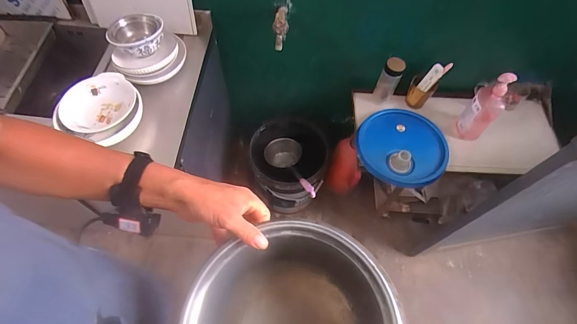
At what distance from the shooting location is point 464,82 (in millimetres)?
1390

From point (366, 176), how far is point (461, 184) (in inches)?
15.03

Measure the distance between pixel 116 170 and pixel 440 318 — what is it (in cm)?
142.9

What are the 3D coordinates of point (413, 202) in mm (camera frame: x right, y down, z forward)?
(524, 171, 1367)

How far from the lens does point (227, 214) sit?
0.418 meters

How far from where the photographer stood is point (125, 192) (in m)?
0.424

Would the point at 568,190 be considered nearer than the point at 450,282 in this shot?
Yes

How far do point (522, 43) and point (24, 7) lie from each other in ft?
5.517

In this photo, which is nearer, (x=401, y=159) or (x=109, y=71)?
(x=109, y=71)

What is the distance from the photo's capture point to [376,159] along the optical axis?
1.098 meters

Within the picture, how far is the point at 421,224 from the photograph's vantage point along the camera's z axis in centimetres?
150.7

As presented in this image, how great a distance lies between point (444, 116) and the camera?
1.228m

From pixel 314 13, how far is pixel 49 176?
0.885m

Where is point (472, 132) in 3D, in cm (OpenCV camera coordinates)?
(63.1, -10.3, 111.9)

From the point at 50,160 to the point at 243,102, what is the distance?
1.080m

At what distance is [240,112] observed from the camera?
151.4 centimetres

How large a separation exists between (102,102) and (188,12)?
37.2 centimetres

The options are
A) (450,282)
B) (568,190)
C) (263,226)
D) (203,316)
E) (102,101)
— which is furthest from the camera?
(450,282)

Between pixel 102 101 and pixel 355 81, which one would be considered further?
pixel 355 81

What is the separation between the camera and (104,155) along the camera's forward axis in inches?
16.40

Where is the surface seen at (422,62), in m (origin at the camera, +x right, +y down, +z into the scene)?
(0.560, -0.417, 1.358)

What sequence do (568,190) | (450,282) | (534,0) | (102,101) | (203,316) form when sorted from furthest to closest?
1. (450,282)
2. (568,190)
3. (534,0)
4. (102,101)
5. (203,316)

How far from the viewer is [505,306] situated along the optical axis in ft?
4.589
